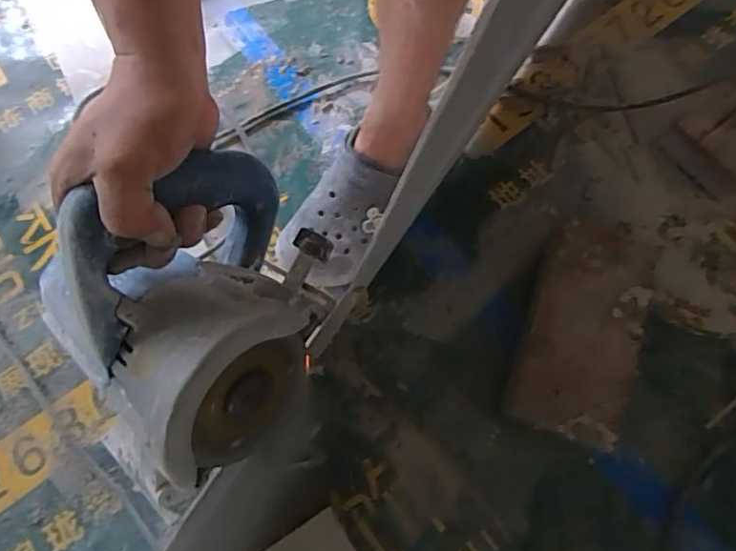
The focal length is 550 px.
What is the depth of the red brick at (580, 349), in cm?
58.0
